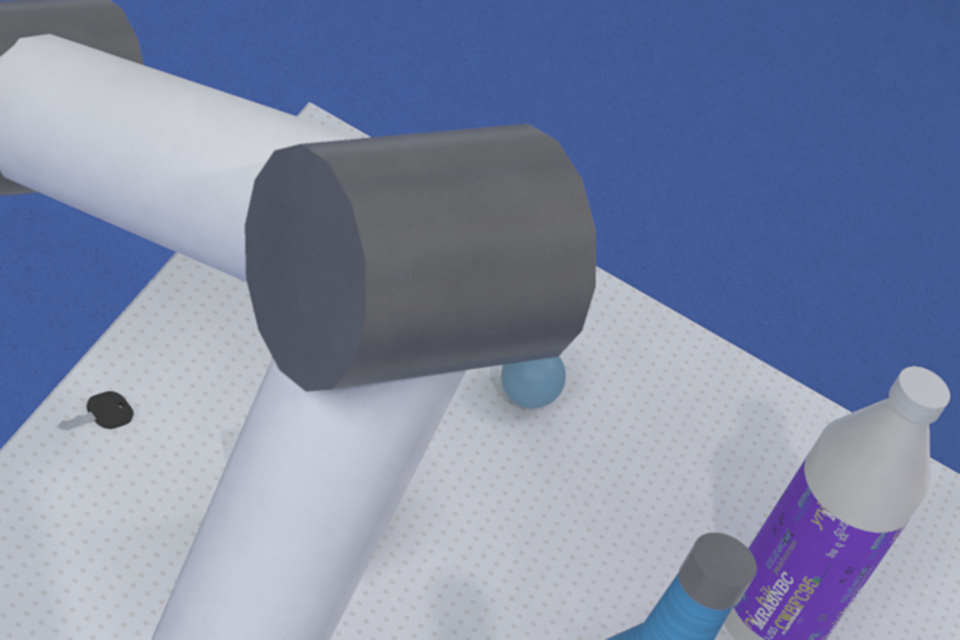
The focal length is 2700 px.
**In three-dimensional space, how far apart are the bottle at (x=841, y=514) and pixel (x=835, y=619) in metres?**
0.1 m

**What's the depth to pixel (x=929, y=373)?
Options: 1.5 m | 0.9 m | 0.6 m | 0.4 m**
1.5 m

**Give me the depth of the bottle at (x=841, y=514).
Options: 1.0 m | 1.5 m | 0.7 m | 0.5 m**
1.5 m

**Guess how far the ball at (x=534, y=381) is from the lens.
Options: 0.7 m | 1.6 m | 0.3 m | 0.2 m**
1.6 m

